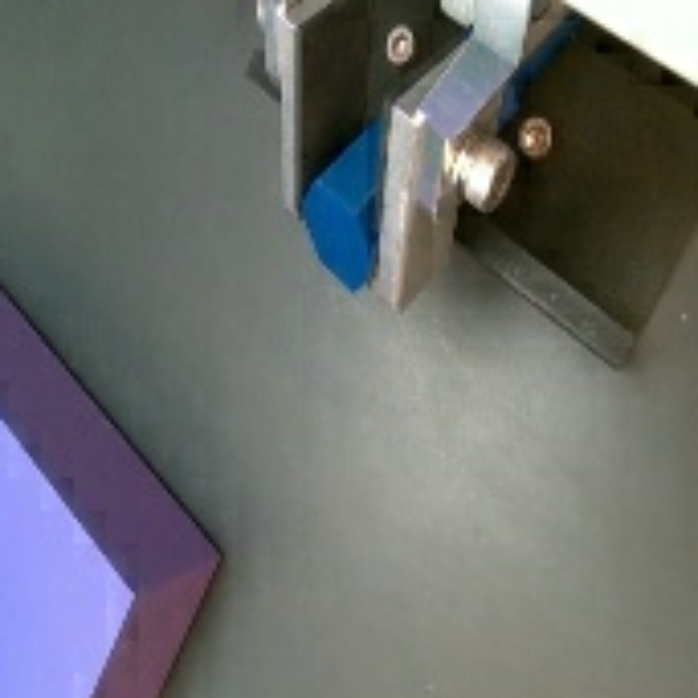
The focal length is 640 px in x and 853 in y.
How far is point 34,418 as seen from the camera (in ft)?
0.748

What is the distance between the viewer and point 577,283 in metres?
0.194

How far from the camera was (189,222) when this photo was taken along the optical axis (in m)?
0.253

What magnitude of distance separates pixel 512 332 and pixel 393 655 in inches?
3.58

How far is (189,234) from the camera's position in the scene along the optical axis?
253 mm

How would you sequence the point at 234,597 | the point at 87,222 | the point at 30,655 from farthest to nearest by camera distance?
the point at 87,222, the point at 234,597, the point at 30,655

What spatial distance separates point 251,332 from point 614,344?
0.442ft

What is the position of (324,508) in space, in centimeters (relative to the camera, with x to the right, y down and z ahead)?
(-0.9, 4.3, 22.9)

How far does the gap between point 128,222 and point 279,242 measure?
7.2cm

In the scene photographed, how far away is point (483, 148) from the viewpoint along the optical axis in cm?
11.9

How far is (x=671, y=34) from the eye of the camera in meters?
0.067

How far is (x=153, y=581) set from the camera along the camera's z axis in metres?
0.203

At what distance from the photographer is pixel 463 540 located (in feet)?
0.692

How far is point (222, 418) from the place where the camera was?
24.5 cm

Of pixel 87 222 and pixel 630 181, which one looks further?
pixel 87 222

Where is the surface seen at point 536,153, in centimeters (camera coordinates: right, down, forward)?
(5.6, -4.4, 19.2)

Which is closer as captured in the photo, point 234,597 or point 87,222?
point 234,597

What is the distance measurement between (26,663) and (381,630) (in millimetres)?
120

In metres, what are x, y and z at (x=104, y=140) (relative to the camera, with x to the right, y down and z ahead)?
(-0.106, -0.067, 0.271)

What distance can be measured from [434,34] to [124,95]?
0.446 feet

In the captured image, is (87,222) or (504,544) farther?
(87,222)

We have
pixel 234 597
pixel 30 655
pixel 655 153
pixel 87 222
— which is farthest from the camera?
pixel 87 222

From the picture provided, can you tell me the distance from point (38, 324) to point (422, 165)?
0.222m
